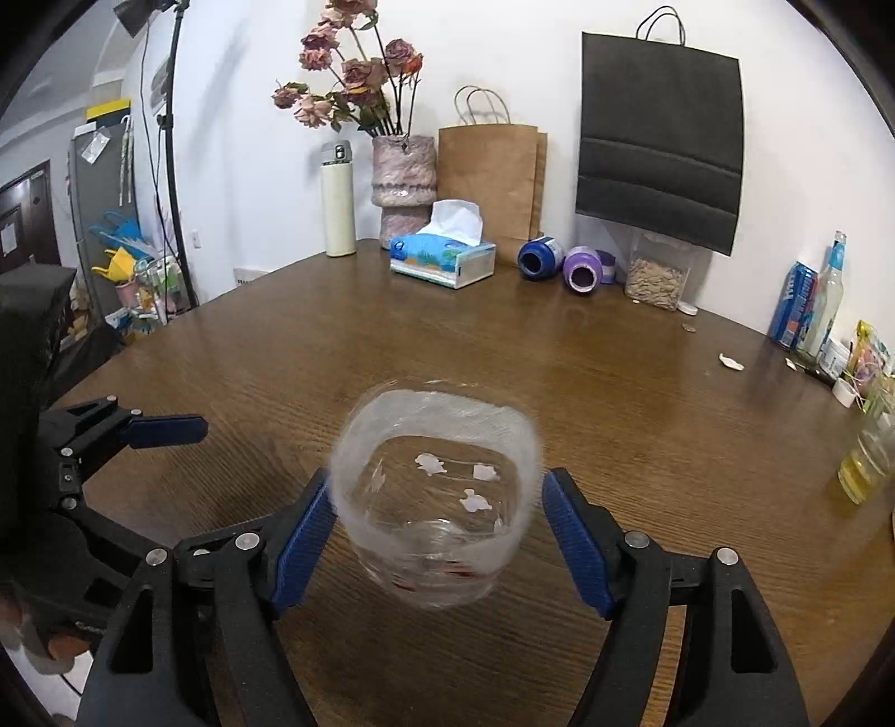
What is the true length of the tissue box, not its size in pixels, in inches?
Somewhere around 6.5 inches.
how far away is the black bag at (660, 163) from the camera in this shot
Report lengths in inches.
Its depth is about 13.4 inches.
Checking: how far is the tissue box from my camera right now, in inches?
That's 18.5 inches.
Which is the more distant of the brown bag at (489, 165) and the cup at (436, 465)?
That's the brown bag.
